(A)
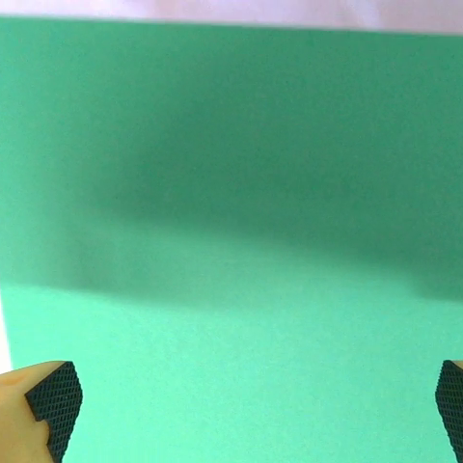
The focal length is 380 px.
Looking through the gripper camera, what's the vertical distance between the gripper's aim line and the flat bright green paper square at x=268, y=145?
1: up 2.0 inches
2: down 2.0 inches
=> 1: up 2.0 inches
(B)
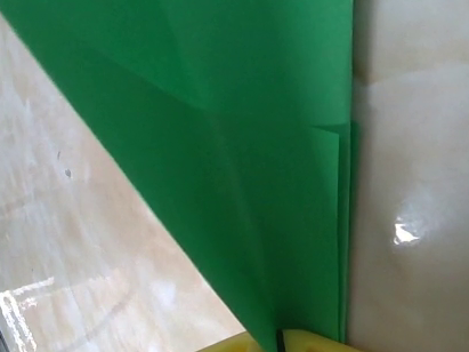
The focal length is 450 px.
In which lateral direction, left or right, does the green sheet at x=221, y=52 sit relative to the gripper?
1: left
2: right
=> 1: left
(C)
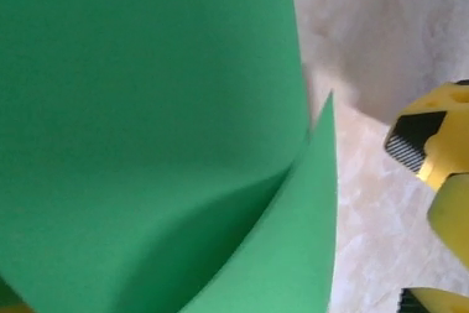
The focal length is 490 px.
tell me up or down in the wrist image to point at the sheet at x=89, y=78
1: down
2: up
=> 2: up
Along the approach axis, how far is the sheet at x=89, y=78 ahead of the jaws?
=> 0.5 inches
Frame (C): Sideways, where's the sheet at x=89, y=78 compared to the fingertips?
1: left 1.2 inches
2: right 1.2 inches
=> 1: left 1.2 inches
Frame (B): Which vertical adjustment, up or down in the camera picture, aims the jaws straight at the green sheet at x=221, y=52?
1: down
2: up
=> 2: up
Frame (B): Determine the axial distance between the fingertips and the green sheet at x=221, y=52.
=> 0.4 inches
